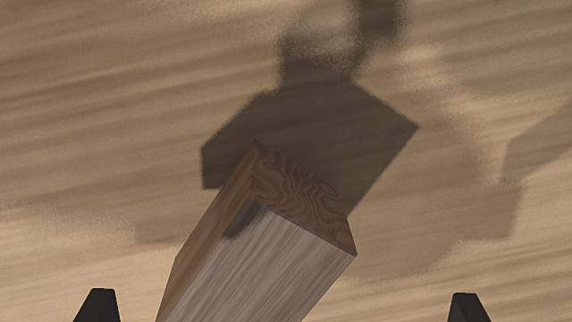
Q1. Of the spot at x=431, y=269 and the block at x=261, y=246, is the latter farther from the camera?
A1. No

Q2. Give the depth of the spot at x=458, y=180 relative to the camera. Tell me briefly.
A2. Somewhere near 18.0 cm.

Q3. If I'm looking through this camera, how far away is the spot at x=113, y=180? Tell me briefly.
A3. Somewhere near 17.5 cm.

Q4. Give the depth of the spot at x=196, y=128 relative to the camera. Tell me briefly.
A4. Somewhere near 16.7 cm.

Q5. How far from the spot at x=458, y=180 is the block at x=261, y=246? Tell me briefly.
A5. Close to 9.0 cm.

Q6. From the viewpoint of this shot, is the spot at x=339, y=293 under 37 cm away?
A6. Yes

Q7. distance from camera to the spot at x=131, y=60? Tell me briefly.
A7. That's 15.7 cm.

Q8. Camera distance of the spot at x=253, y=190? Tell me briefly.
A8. 13.2 cm or so.

